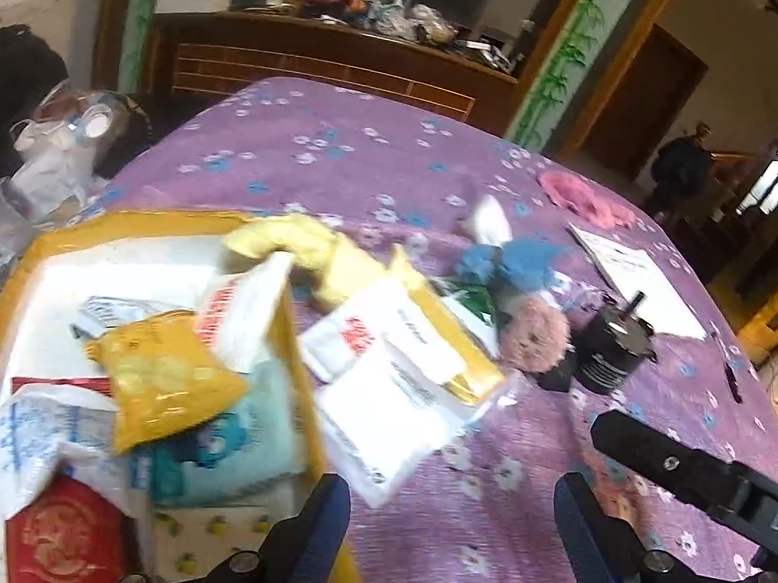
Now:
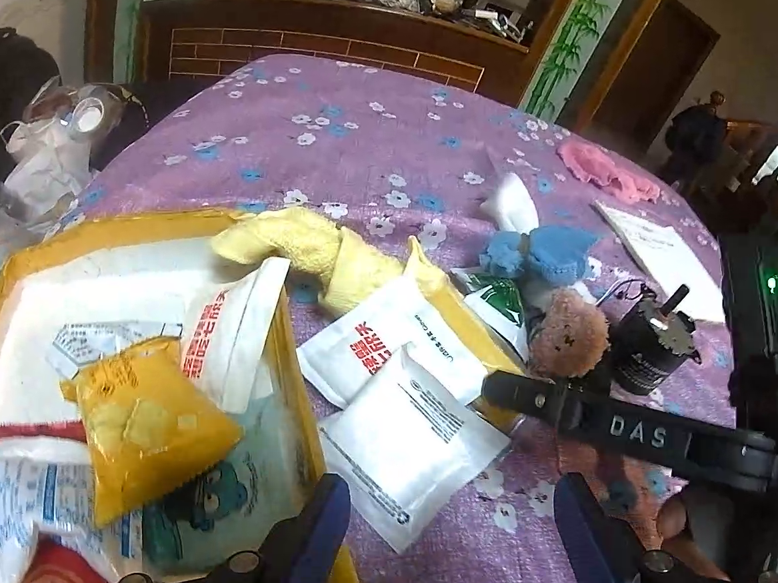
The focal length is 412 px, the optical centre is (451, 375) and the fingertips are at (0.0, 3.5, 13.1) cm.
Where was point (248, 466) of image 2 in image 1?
[251, 415]
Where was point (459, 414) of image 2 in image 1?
[432, 390]
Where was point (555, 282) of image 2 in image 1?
[522, 288]
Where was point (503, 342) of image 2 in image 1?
[475, 338]
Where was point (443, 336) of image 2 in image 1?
[422, 327]
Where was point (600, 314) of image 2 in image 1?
[563, 318]
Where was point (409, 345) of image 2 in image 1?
[391, 333]
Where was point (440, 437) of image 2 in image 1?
[414, 409]
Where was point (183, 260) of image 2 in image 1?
[196, 254]
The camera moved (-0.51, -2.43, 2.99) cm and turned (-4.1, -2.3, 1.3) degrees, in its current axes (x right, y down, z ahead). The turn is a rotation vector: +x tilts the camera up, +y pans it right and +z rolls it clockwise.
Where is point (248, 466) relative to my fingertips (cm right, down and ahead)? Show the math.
Same point in image 1: (251, 415)
Lens distortion: significant, but it mostly cancels in the depth
Without the rotation = (251, 415) rotated by (4.1, 2.3, -1.3) degrees = (273, 389)
Shift in y = 389 - 466 = -77 px
Pixels from centre = 389 - 375 = 14 px
Depth = (focal length · move down - pixels from centre · move ahead) / shift = (412 · (-2.43) - 14 · 2.99) / (-77) = (-1001.16 - 41.86) / (-77) = -1043.02 / (-77) = 13.5 cm
Right of the camera ≈ -7.4 cm
Down from the camera ≈ 3.3 cm
Offset = (right, down, depth) - fingertips = (-7.4, 3.3, 13.5) - (0.0, 3.5, 13.1) = (-7.4, -0.2, 0.4) cm
Would closing now pinch that exact spot? no
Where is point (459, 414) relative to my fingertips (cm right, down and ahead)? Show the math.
Same point in image 1: (432, 390)
Lens distortion: small
Without the rotation = (432, 390) rotated by (4.1, 2.3, -1.3) degrees = (449, 361)
Shift in y = 361 - 414 = -53 px
Pixels from centre = 361 - 375 = -14 px
Depth = (focal length · move down - pixels from centre · move ahead) / shift = (412 · (-2.43) - (-14) · 2.99) / (-53) = (-1001.16 - (-41.86)) / (-53) = -959.3 / (-53) = 18.1 cm
Right of the camera = (x - centre x) · depth / focal length = (459 - 451) · 18.1 / 412 = 0.4 cm
Down from the camera = (y - centre y) · depth / focal length = (414 - 375) · 18.1 / 412 = 1.7 cm
Offset = (right, down, depth) - fingertips = (0.4, 1.7, 18.1) - (0.0, 3.5, 13.1) = (0.4, -1.8, 5.0) cm
Would closing now pinch that exact spot? no
